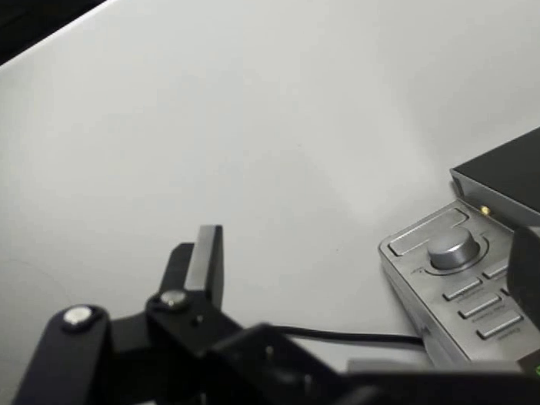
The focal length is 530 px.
Could you tell me the width of the round metallic knob @ (x=454, y=247)? (in mm)
Answer:
30 mm
